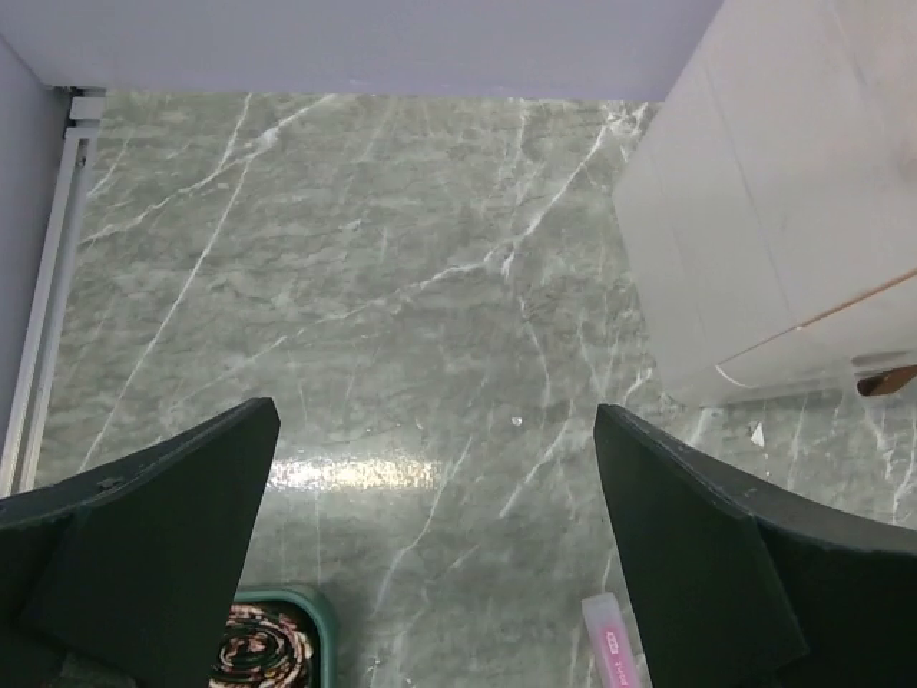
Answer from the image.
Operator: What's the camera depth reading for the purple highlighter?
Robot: 344 mm
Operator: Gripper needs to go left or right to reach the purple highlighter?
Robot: right
